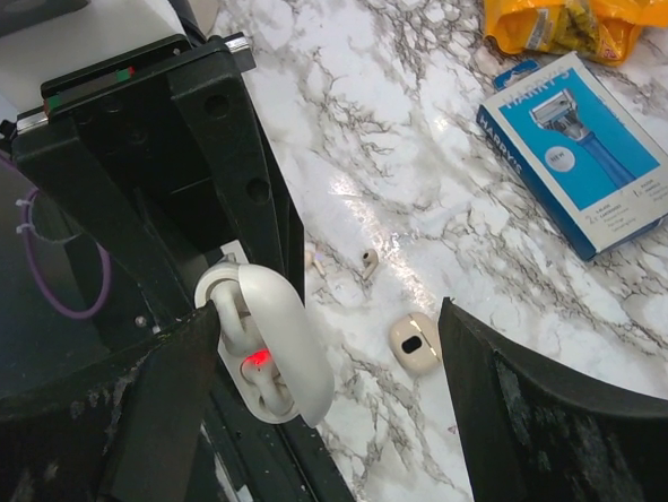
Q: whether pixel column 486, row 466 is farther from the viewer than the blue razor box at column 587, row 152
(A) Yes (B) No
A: B
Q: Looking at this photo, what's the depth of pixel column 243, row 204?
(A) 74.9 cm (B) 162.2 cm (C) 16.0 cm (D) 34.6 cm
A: C
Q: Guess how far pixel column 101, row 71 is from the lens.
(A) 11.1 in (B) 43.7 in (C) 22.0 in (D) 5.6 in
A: D
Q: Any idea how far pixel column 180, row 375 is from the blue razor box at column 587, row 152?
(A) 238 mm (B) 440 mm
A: B
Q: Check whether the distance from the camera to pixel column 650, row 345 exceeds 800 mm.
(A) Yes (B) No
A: B
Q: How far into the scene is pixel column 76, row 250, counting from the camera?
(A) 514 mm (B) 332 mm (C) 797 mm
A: A
